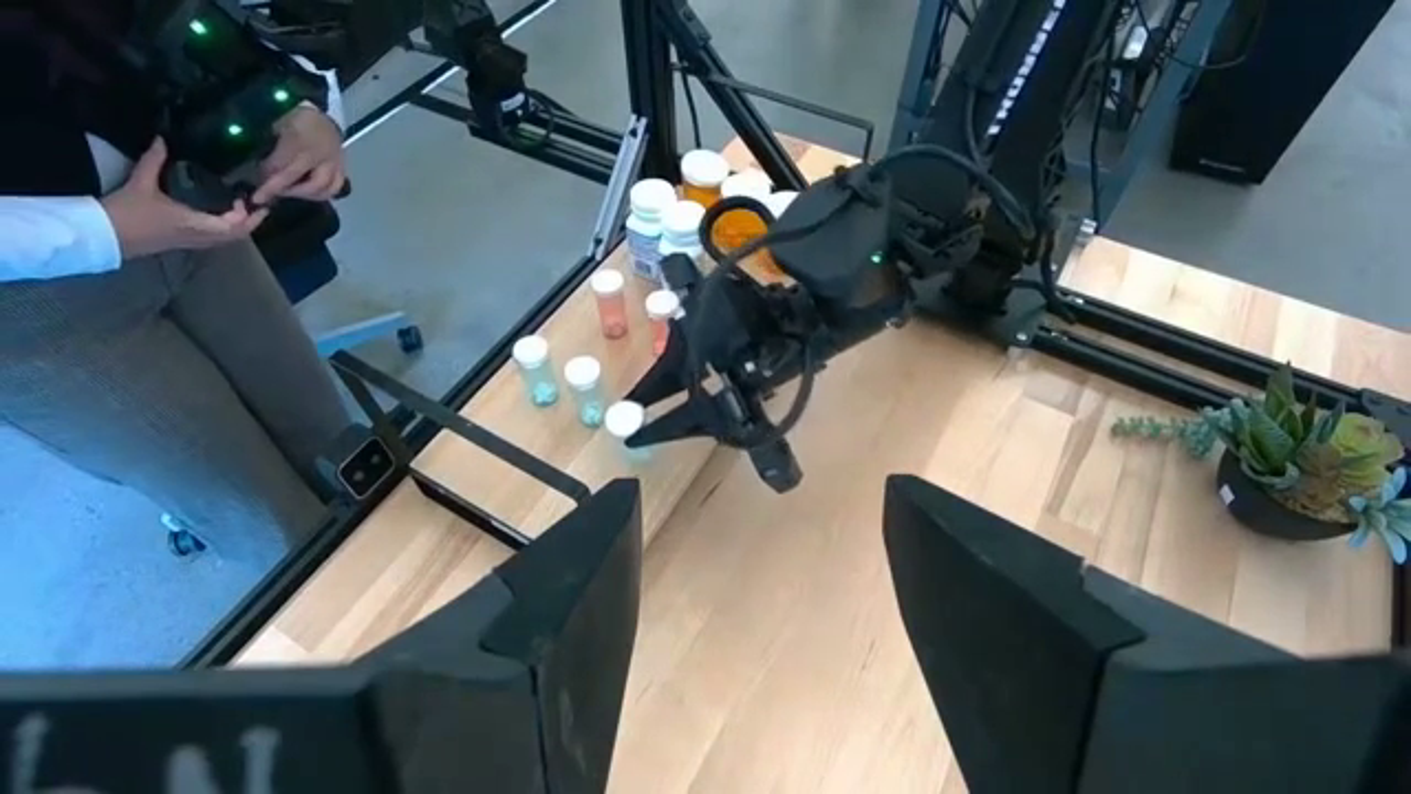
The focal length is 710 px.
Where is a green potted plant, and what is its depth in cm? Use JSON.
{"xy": [1310, 477], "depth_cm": 48.4}
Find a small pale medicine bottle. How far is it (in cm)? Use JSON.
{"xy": [580, 371], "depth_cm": 53.2}
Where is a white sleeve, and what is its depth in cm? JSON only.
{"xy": [56, 228], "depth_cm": 49.6}
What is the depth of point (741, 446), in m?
0.449
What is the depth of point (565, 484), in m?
0.393
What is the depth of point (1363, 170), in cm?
215.5
